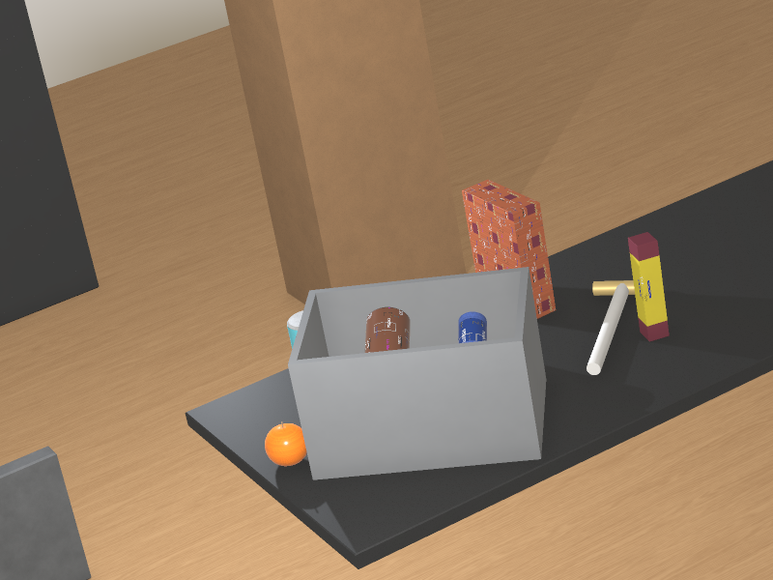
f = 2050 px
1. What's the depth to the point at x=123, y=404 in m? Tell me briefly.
Looks like 5.41 m.
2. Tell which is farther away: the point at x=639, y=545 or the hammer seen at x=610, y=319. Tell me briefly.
The point at x=639, y=545 lies farther out.
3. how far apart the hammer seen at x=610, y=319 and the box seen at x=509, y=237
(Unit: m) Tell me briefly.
I get 0.23 m.
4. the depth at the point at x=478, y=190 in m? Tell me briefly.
It's about 3.77 m away.
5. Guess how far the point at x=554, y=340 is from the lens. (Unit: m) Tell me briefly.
The point at x=554, y=340 sits about 3.68 m away.
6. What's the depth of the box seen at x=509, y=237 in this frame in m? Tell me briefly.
Estimated at 3.70 m.
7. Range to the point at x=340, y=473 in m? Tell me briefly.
Maybe 3.38 m.
